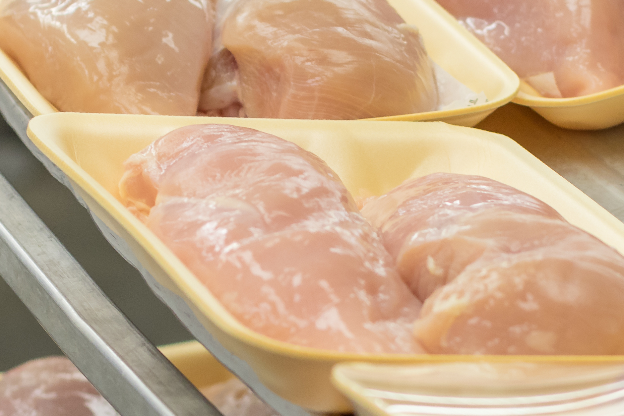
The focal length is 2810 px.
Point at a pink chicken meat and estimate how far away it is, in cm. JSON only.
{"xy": [271, 237], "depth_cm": 85.2}
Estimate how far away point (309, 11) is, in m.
1.00
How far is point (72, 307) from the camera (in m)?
0.92
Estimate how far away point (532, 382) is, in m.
0.81
